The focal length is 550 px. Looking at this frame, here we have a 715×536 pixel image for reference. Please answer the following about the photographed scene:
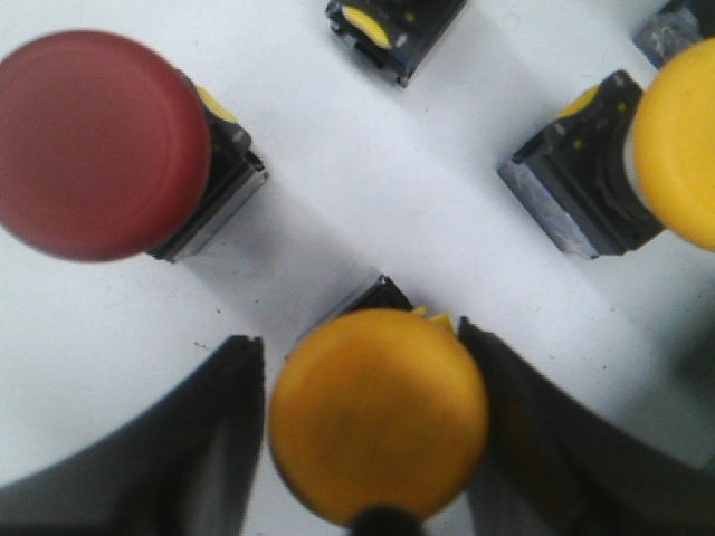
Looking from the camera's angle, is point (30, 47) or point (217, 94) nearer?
point (30, 47)

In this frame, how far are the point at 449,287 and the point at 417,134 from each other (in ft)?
0.16

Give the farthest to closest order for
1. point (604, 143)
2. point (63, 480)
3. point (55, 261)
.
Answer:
point (55, 261)
point (604, 143)
point (63, 480)

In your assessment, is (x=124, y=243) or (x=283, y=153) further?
(x=283, y=153)

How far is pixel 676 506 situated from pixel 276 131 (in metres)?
0.14

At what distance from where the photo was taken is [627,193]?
0.12 m

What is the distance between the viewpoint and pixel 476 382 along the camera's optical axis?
3.77 inches

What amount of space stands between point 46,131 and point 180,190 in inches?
0.90

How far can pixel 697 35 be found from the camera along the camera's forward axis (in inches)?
5.90

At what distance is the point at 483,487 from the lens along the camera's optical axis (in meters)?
0.10

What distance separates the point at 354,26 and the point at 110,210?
0.280 feet

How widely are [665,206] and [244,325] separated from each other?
0.12m

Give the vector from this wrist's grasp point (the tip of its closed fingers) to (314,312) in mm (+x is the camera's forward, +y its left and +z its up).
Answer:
(51, 13, 13)

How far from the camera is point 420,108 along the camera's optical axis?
16.8 cm

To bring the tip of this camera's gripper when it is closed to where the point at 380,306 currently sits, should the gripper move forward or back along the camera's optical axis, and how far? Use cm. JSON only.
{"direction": "forward", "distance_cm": 3.0}

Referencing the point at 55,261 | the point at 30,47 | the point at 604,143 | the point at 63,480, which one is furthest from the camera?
the point at 55,261

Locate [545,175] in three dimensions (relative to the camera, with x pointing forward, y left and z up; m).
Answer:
(0.143, -0.048, 0.018)

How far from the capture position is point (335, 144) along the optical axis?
0.17 meters

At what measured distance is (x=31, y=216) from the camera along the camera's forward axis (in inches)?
3.56

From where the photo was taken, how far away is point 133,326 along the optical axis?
0.17m

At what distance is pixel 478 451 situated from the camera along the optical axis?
95mm

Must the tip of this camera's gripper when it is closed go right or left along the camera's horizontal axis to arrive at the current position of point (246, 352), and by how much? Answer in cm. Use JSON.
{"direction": "left", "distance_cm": 2.0}

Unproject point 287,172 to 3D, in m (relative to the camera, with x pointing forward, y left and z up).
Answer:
(0.166, 0.021, 0.022)

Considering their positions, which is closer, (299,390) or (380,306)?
(299,390)

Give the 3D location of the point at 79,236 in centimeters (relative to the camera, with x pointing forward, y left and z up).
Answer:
(9.1, 4.6, 0.2)

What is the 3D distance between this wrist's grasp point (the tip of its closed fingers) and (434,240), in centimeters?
6.7

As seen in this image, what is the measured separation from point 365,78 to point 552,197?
65 mm
